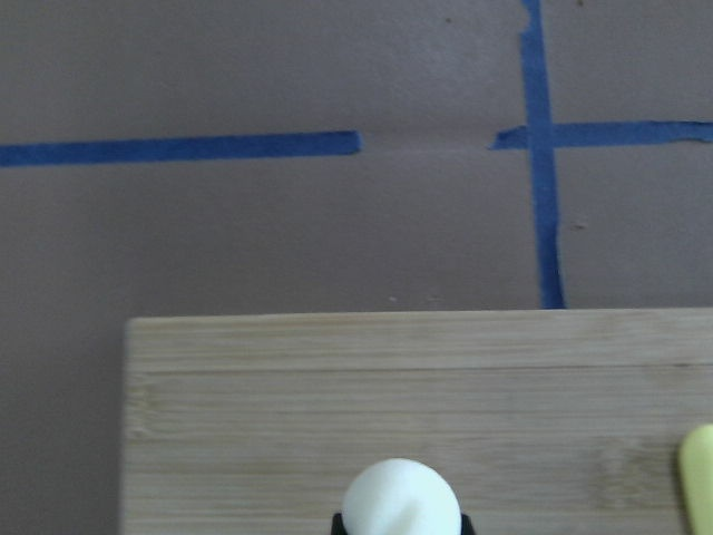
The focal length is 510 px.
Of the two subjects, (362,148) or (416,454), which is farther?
(362,148)

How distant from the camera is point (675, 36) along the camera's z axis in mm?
211

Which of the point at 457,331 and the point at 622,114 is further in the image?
the point at 622,114

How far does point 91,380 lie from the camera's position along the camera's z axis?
0.200 m

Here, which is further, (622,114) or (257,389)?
(622,114)

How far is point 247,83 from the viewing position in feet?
0.710

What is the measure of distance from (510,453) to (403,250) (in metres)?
0.082

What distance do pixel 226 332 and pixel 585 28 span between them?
0.189m

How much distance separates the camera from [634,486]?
168mm

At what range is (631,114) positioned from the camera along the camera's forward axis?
0.678 ft

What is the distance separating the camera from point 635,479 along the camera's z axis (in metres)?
0.168

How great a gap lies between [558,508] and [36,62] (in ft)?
0.886

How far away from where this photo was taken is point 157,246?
207 mm

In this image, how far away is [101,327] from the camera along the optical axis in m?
0.203

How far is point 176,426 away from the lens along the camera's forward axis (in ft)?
0.584

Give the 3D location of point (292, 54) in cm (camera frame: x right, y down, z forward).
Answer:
(-2.8, -8.9, 21.7)

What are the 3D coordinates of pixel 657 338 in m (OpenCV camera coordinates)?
(0.103, 0.025, 0.176)

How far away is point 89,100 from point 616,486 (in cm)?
24.9

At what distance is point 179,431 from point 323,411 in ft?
0.165

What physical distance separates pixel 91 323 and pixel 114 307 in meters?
0.011

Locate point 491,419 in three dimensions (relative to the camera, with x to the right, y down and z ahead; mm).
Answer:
(45, 52, 174)
